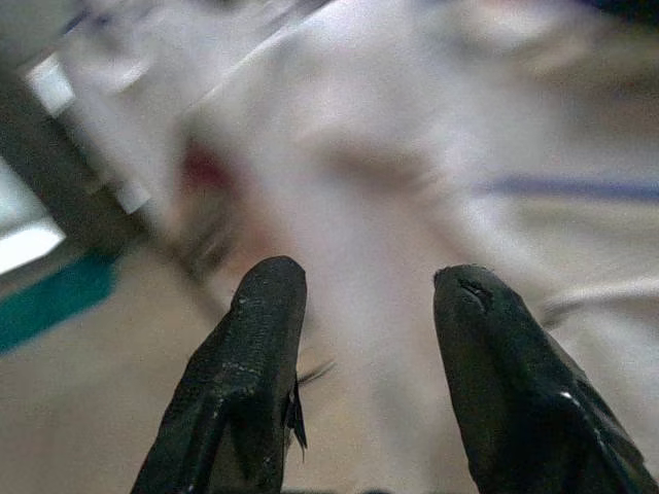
**Question:** What's the depth to the spot at (528, 364)?
A: 9.0 centimeters
B: 3.1 centimeters
C: 4.4 centimeters
D: 6.3 centimeters
**Answer:** D: 6.3 centimeters

**Question:** Tell me the distance from the viewpoint to the spot at (457, 399).
A: 8.5 centimeters
B: 14.6 centimeters
**Answer:** A: 8.5 centimeters

**Question:** How far would I have to move to get from the spot at (255, 468) to the spot at (571, 394) in a straight line?
A: 19.5 centimeters
B: 4.8 centimeters
C: 9.6 centimeters
**Answer:** B: 4.8 centimeters

**Question:** What's the depth of the spot at (451, 321) in this frame?
A: 8.6 centimeters
B: 16.6 centimeters
**Answer:** A: 8.6 centimeters

**Question:** Work out how far the spot at (255, 468) is from the camera's viewpoint.
A: 1.8 centimeters
B: 3.4 centimeters
C: 6.5 centimeters
**Answer:** C: 6.5 centimeters

**Question:** How far back from the lens is the spot at (538, 348)?
A: 6.5 centimeters
B: 3.5 centimeters
C: 1.9 centimeters
D: 12.1 centimeters
**Answer:** A: 6.5 centimeters

**Question:** From the camera, how far is the spot at (451, 351)?
A: 28.8 centimeters
B: 4.8 centimeters
C: 15.8 centimeters
D: 8.7 centimeters
**Answer:** D: 8.7 centimeters

**Question:** What distance is the spot at (571, 394) from the camera at?
A: 5.9 centimeters
B: 1.9 centimeters
C: 3.4 centimeters
D: 10.4 centimeters
**Answer:** A: 5.9 centimeters

